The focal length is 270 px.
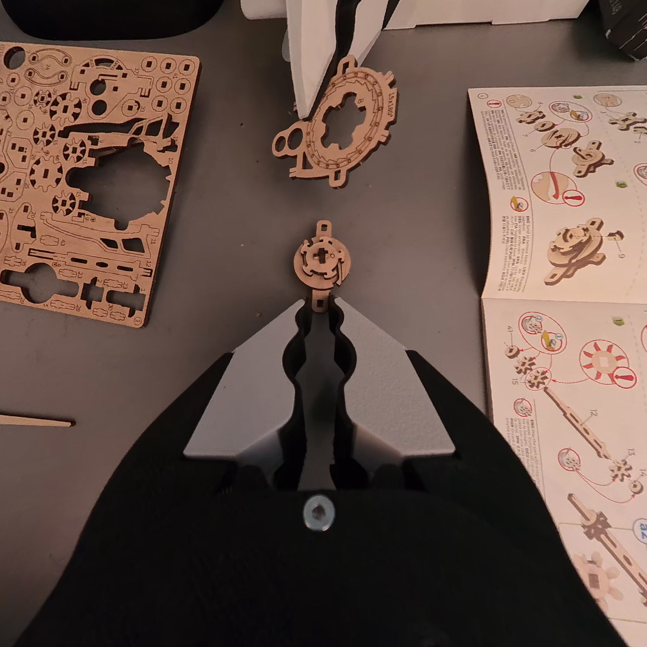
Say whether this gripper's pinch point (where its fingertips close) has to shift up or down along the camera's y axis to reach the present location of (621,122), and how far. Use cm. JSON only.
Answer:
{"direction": "up", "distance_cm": 10.5}

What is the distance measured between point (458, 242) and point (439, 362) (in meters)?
0.072

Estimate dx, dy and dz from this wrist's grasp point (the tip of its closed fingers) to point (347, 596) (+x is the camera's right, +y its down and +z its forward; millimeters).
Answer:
(5, 54, -112)

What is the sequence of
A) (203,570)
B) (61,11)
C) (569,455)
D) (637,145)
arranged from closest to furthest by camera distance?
1. (203,570)
2. (569,455)
3. (637,145)
4. (61,11)

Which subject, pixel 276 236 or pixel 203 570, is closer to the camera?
pixel 203 570

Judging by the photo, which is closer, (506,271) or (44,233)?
(506,271)

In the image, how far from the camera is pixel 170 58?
6.47 inches

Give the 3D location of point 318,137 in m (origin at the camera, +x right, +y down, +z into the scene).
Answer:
(-0.002, -0.088, 0.128)

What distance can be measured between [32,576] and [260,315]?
0.168 meters

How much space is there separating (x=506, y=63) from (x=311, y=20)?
15.9 centimetres

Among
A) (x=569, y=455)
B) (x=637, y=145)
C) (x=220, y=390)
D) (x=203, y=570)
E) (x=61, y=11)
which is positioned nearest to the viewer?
(x=203, y=570)

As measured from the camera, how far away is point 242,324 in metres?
0.156

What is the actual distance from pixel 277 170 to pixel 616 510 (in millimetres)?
252

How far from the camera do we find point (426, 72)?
0.189 m

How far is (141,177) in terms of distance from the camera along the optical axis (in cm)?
18.4

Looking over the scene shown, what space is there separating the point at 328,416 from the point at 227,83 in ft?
0.796

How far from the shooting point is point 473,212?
16.2 centimetres

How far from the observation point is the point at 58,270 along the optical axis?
16.4cm

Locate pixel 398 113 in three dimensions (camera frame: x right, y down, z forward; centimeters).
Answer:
(5.1, -14.1, 18.3)

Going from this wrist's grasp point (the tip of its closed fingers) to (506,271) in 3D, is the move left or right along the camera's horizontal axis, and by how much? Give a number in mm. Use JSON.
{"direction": "right", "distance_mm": 98}

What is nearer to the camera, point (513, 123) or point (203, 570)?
point (203, 570)

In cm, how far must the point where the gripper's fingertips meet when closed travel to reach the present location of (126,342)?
11.6

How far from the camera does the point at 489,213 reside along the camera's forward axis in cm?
16.1

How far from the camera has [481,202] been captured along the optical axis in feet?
0.536

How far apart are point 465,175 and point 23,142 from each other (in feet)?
0.911

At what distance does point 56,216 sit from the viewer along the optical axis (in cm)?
16.6

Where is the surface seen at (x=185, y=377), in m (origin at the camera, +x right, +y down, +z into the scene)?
(-0.077, 0.030, 0.151)
